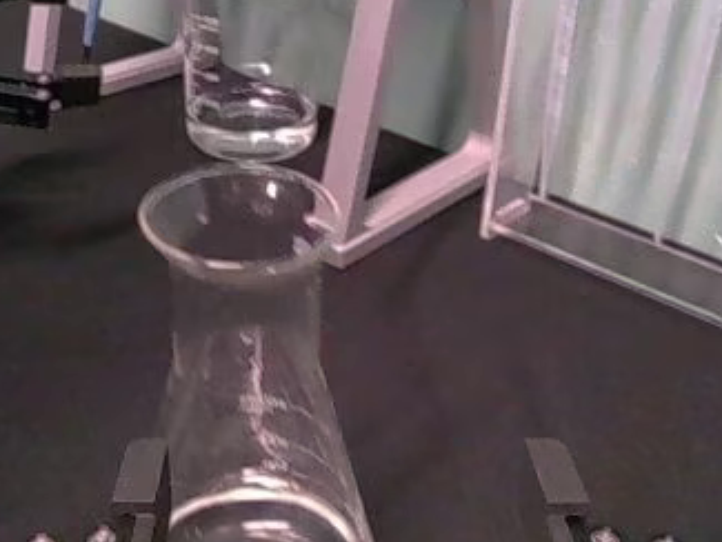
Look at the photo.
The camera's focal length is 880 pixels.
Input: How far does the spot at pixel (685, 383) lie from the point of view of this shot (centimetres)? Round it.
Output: It's about 39 centimetres away.
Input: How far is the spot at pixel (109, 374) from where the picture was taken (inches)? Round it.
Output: 14 inches, roughly.
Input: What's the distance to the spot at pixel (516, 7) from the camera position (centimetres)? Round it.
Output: The depth is 42 centimetres.
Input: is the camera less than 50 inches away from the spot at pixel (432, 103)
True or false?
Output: True.
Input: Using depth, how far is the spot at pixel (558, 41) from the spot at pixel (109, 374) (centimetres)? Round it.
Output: 27 centimetres or so.
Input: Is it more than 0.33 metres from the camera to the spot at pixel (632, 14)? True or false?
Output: True.
